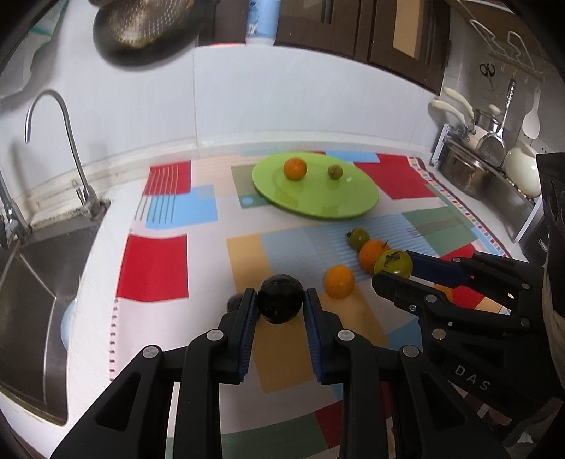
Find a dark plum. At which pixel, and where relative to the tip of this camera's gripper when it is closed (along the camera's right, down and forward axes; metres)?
(280, 298), offset (0.000, -0.004, -0.022)

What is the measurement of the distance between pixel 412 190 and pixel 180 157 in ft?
1.657

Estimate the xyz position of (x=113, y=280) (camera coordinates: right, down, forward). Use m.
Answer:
(-0.202, 0.049, 0.202)

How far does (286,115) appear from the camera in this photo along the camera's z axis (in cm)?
39.9

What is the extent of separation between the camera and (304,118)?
0.414 meters

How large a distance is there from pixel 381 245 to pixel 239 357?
20.7 cm

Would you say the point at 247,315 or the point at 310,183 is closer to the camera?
the point at 247,315

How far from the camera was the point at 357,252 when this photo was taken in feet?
0.865

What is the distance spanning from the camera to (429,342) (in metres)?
0.072

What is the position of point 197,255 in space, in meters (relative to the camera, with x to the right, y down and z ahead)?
(-0.097, 0.018, 0.242)

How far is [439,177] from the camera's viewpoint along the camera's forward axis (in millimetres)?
525

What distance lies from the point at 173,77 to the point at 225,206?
26.7 centimetres

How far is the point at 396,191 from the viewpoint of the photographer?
40.0 centimetres

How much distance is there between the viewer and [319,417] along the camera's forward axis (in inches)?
5.08

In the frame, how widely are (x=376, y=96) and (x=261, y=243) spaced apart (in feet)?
1.510

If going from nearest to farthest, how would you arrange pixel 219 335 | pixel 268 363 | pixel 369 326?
pixel 219 335 → pixel 268 363 → pixel 369 326

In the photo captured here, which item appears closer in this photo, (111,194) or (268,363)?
(268,363)

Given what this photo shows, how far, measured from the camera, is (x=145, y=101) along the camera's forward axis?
0.931 feet
